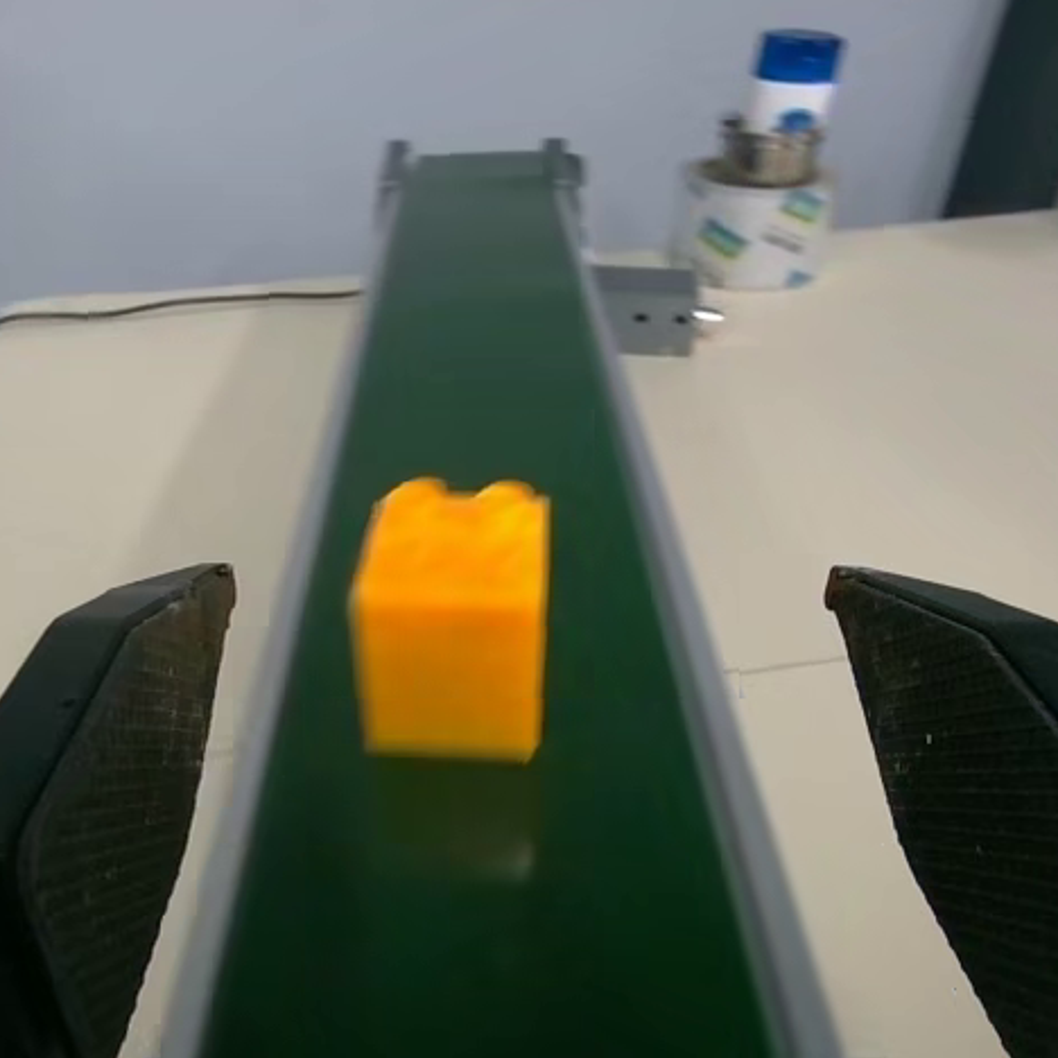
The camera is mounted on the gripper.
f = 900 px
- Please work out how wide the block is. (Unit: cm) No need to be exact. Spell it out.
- Three centimetres.
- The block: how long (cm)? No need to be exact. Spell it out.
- Five centimetres.
